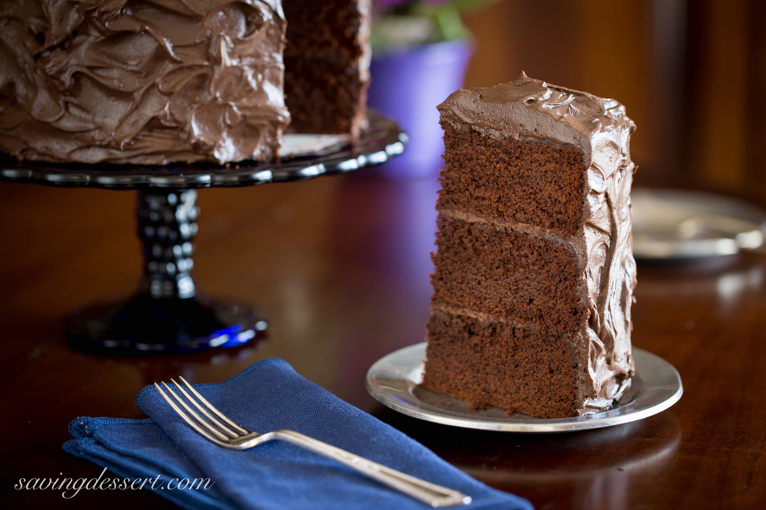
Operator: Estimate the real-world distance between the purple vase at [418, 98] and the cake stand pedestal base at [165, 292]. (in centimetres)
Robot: 47.2 centimetres
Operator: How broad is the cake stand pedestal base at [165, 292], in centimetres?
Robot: I'd say 11.2 centimetres.
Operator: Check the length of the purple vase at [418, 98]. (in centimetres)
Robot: It comes to about 12.0 centimetres.
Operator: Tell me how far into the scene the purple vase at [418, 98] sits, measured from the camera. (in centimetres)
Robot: That's 119.1 centimetres.
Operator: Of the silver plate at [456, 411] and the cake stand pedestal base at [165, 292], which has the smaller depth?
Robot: The silver plate is nearer the lens.
